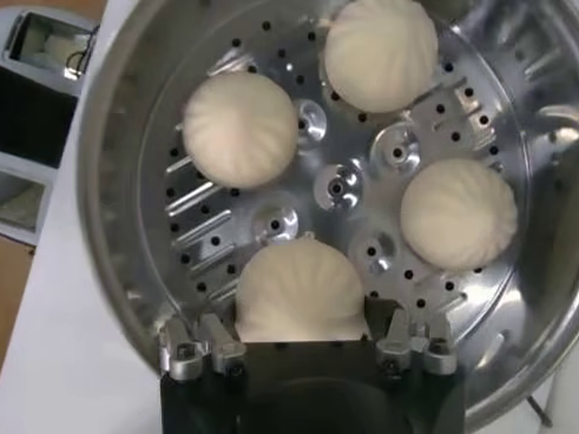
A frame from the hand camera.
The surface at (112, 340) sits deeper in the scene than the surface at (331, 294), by nineteen centimetres.
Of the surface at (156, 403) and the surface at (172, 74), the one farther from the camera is the surface at (156, 403).
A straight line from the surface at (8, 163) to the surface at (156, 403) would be seventy-eight centimetres long.
